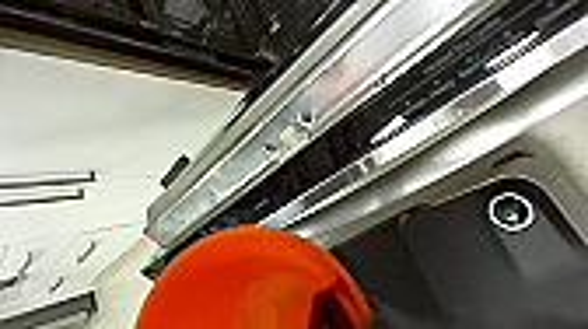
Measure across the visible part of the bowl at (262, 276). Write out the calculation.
Real size ≈ 7.8 cm
Edge pixels: (162, 276), (348, 276)
Size in the image = 348 - 162 = 186 px
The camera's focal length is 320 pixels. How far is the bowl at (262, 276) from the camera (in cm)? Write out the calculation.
Depth = focal length × real size / size in the image = 320 × 7.8 / 186 = 13.4 cm
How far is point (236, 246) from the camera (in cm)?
13.4
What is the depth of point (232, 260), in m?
0.139
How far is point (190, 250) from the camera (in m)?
0.137
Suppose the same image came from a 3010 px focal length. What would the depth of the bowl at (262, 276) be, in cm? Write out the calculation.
Depth = focal length × real size / size in the image = 3010 × 7.8 / 186 = 126.2 cm
